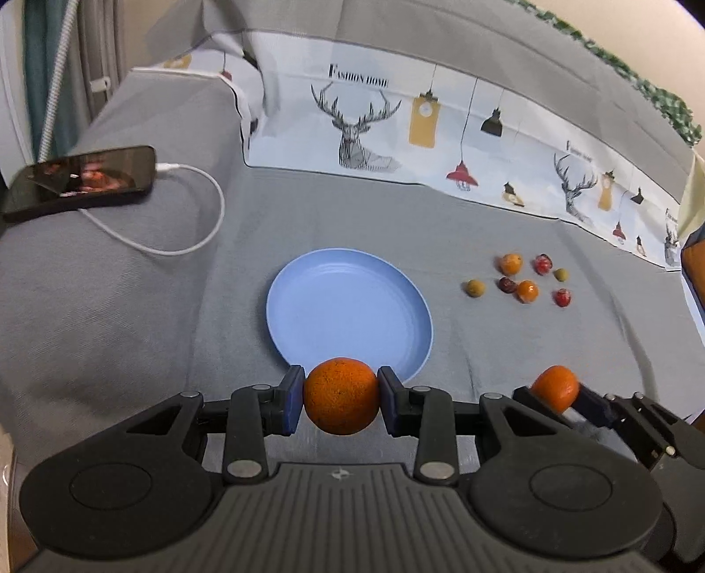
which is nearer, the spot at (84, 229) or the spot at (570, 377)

The spot at (570, 377)

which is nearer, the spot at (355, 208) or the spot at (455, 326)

The spot at (455, 326)

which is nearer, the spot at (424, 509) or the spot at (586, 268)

The spot at (424, 509)

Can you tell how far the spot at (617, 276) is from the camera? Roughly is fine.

About 608 millimetres

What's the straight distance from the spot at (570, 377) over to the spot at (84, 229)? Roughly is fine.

About 376 millimetres

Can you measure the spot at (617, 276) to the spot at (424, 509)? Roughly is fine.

About 878 millimetres

